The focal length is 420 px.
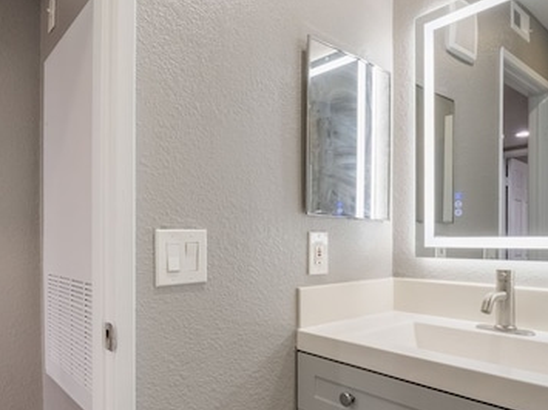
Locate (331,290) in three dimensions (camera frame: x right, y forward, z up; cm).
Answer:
(17, 127, -27)

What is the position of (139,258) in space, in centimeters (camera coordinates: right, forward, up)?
(-29, 88, -12)

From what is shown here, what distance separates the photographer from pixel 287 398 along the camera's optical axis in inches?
45.0

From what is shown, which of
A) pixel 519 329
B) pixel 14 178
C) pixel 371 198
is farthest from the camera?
pixel 14 178

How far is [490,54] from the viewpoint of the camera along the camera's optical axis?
1415 millimetres

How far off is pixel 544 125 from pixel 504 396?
33.2 inches

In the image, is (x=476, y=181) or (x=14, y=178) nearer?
(x=476, y=181)

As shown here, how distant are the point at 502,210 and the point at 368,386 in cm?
73

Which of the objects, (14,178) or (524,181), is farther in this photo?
(14,178)

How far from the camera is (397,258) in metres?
1.55

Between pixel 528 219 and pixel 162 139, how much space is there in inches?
42.5

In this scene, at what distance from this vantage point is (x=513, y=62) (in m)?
1.37

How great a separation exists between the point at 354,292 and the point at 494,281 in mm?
439

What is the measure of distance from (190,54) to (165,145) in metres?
0.23

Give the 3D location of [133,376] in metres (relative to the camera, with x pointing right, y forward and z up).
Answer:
(-0.29, 0.84, -0.36)

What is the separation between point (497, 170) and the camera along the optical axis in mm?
1355

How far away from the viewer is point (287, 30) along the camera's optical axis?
123cm

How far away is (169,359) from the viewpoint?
91 cm

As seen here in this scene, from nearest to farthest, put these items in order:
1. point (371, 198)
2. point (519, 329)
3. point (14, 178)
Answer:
point (519, 329) → point (371, 198) → point (14, 178)

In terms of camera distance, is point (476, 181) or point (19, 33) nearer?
point (476, 181)

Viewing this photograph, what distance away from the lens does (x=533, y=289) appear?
1.23m

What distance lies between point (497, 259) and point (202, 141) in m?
0.98

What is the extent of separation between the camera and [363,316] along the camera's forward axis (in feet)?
4.53
